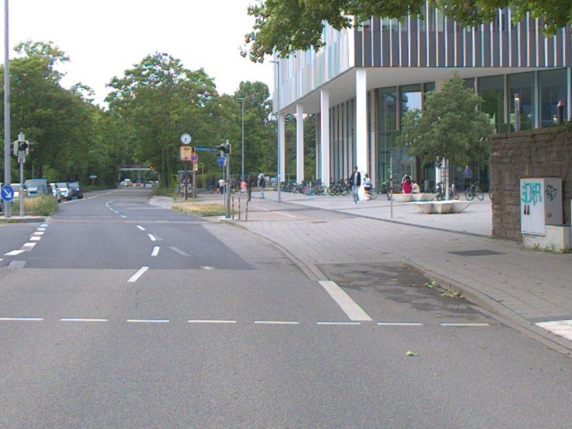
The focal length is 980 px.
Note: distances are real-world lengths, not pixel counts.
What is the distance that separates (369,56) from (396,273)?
4716cm

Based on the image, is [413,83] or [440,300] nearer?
[440,300]

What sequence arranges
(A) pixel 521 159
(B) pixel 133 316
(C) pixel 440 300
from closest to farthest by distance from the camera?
(B) pixel 133 316
(C) pixel 440 300
(A) pixel 521 159

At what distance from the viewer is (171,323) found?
10703mm

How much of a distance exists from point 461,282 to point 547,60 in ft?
171

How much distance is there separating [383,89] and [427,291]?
6606 centimetres

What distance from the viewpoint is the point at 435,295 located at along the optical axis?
13.9 meters

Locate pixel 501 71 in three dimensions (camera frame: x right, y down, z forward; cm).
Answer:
(1471, -930, 6716)

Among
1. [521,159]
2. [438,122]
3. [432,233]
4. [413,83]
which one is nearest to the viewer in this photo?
[521,159]

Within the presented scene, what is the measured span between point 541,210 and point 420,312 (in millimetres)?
8433

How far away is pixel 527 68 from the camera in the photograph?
6490 cm

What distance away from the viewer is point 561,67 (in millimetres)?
64643

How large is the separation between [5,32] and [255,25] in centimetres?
1972

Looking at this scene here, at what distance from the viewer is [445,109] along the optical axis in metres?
46.5

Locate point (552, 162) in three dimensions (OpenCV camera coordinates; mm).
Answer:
(5413, -1017, 20112)

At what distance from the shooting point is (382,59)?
6251cm

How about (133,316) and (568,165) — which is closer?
(133,316)

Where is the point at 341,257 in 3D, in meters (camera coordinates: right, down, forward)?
(1.12, 0.81, 19.72)

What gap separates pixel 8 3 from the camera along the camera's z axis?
3787 centimetres

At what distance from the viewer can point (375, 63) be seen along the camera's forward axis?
6257 centimetres

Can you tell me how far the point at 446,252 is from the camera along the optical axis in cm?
1972

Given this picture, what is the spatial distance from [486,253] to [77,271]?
774cm

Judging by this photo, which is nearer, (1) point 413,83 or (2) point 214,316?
(2) point 214,316
